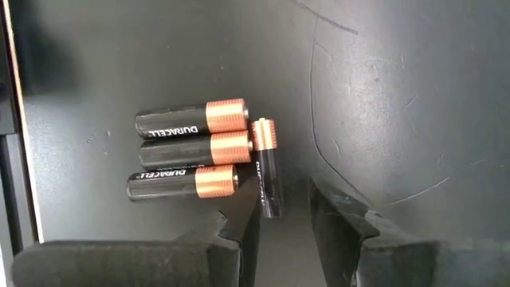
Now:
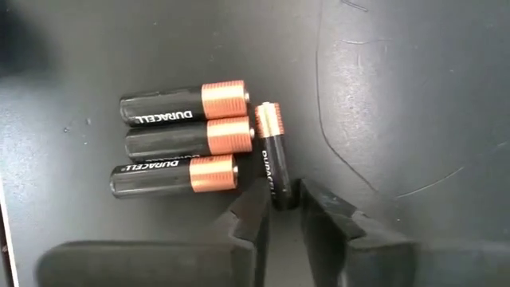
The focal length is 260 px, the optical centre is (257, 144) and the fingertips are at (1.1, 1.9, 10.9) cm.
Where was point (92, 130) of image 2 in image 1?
[111, 141]
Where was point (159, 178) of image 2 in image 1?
[169, 185]
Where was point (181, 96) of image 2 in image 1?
[188, 112]
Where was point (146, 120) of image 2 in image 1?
[158, 134]
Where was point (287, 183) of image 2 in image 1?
[276, 192]
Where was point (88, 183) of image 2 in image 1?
[107, 188]
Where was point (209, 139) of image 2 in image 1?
[212, 151]
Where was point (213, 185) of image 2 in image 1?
[215, 191]
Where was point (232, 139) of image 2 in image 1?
[232, 151]
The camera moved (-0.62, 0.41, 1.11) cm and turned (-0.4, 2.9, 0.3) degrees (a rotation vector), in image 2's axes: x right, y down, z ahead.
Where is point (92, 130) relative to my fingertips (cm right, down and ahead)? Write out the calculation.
Match in image 1: (111, 141)
Lens distortion: small
With the camera's turn undone = (111, 141) rotated by (0.4, -2.9, -0.3) degrees = (93, 140)
Parallax in y = 140 - 130 = 10 px
Pixels from centre = 140 - 144 = -4 px
Depth = (focal length * move down - pixels from centre * move ahead) / parallax = (260 * 0.41 - (-4) * 1.11) / 10 = (106.6 - (-4.44)) / 10 = 111.04 / 10 = 11.1 cm
Right of the camera = (x - centre x) * depth / focal length = (92 - 257) * 11.1 / 260 = -7.0 cm
Down from the camera = (y - centre y) * depth / focal length = (130 - 144) * 11.1 / 260 = -0.6 cm
Offset = (right, down, depth) - fingertips = (-7.0, -0.6, 11.1) - (1.1, 1.9, 10.9) = (-8.1, -2.5, 0.2) cm
Between the fingers? no
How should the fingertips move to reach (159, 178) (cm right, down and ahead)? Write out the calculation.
Match in image 1: (169, 185)
Lens distortion: small
With the camera's turn undone = (169, 185) rotated by (0.4, -2.9, -0.3) degrees = (154, 184)
Parallax in y = 184 - 178 = 6 px, too small to triangulate
Depth: about 9.7 cm
Right of the camera = (x - centre x) * depth / focal length = (159 - 257) * 9.7 / 260 = -3.7 cm
Down from the camera = (y - centre y) * depth / focal length = (178 - 144) * 9.7 / 260 = 1.3 cm
Offset = (right, down, depth) - fingertips = (-3.7, 1.3, 9.7) - (1.1, 1.9, 10.9) = (-4.8, -0.6, -1.2) cm
Between the fingers? maybe
